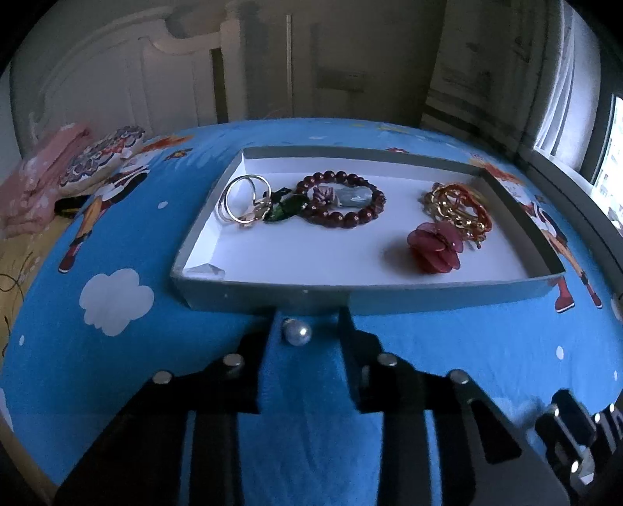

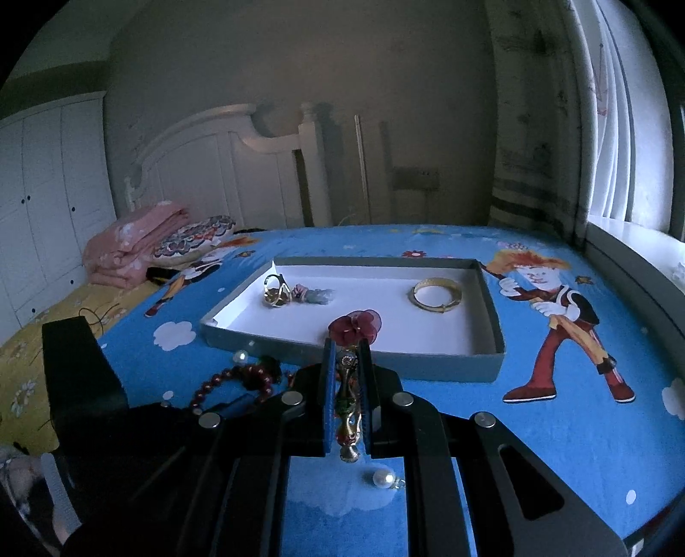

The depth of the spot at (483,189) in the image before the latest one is 9.1 inches.
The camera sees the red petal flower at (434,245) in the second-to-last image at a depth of 5.7 inches.
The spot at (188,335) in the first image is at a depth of 4.9 inches.
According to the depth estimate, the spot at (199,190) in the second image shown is 46.2 inches from the camera.
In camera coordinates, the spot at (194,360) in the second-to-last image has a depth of 4.4 inches.
